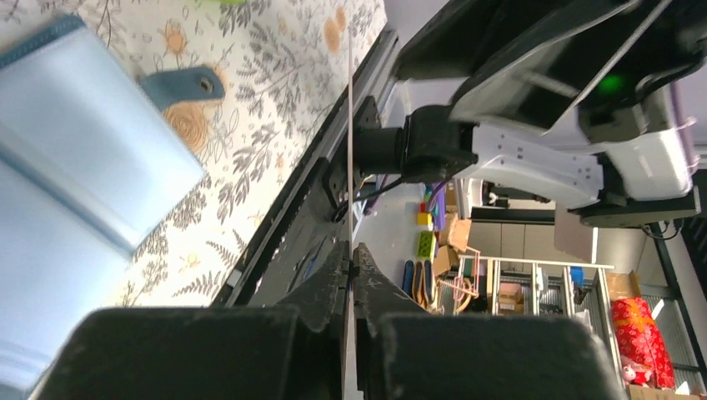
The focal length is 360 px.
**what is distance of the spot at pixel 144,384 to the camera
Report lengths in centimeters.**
2.9

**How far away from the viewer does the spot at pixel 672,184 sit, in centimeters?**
38.2

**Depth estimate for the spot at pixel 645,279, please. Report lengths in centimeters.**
369.3

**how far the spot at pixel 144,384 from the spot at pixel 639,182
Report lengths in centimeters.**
49.6

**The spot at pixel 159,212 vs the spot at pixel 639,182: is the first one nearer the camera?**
yes

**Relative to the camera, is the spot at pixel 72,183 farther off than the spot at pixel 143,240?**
no

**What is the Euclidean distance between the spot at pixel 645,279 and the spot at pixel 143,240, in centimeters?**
476.2

